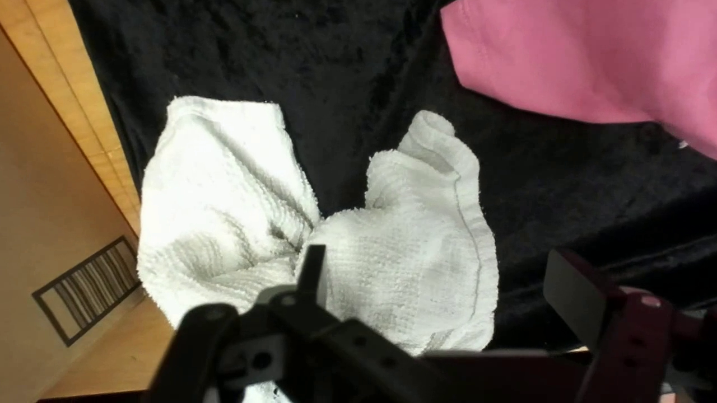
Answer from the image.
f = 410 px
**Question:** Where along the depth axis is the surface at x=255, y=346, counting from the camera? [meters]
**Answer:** It's roughly 0.110 m from the lens.

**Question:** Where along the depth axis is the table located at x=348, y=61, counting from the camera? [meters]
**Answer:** It's roughly 0.231 m from the lens.

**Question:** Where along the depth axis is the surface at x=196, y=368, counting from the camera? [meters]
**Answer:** It's roughly 0.088 m from the lens.

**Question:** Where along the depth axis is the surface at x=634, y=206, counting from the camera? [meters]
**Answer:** It's roughly 0.231 m from the lens.

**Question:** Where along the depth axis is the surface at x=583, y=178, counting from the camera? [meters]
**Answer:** It's roughly 0.230 m from the lens.

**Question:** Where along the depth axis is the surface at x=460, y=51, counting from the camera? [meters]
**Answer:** It's roughly 0.210 m from the lens.

